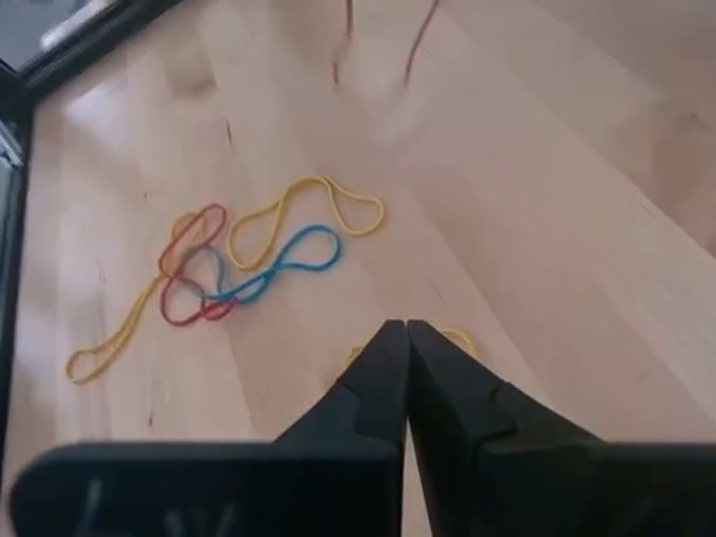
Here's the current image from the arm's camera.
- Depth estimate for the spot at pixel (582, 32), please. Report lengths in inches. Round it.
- The spot at pixel (582, 32) sits about 12 inches away.
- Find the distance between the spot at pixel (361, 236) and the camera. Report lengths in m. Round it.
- 0.29 metres.
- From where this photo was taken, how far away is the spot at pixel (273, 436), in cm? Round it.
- About 25 centimetres.
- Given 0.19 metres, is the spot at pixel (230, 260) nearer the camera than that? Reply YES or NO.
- NO
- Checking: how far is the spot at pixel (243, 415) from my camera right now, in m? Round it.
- Its depth is about 0.27 metres.
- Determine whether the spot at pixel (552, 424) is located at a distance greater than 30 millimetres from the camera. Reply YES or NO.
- YES
